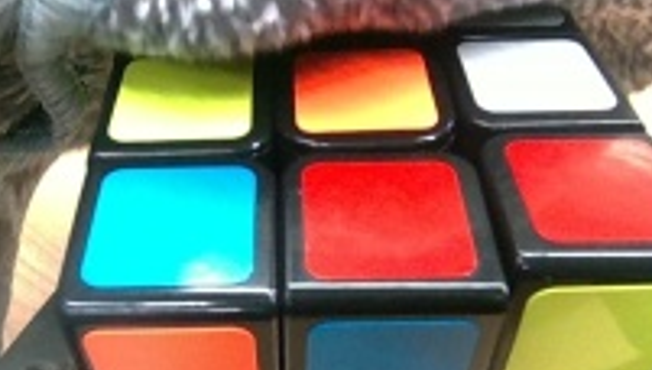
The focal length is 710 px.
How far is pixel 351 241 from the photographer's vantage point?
6.7 cm

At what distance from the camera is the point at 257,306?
6.2 centimetres

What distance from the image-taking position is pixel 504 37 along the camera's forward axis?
9.0 cm

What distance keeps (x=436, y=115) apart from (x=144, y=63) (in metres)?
0.036

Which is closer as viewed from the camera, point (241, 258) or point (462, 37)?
point (241, 258)

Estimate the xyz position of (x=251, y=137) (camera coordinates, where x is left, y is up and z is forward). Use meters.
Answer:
(0.008, 0.005, 0.076)

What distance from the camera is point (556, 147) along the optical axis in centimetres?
7.5

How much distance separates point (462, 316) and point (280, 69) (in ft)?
0.123

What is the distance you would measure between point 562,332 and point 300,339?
2.6cm

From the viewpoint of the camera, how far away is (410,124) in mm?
78

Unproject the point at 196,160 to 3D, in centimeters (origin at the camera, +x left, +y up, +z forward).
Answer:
(1.4, 0.2, 7.5)

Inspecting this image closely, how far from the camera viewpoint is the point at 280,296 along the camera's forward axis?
2.49 inches

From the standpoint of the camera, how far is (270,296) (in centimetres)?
6.3

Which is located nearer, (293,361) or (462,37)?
(293,361)

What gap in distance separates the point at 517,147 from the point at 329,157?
0.019 m

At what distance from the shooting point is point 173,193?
71 millimetres

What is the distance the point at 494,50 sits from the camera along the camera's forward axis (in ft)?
0.287

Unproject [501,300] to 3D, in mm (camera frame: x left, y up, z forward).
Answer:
(-16, -10, 64)

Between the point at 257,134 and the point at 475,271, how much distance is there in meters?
0.028

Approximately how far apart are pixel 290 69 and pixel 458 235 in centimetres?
3.0
